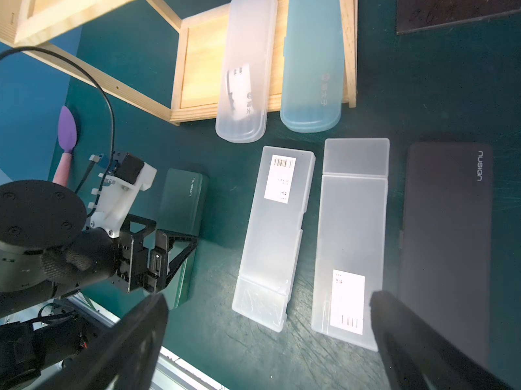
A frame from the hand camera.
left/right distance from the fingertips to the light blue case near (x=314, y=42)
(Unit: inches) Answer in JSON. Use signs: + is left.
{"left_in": -2.5}

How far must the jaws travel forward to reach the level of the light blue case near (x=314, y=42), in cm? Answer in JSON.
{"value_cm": 26.2}

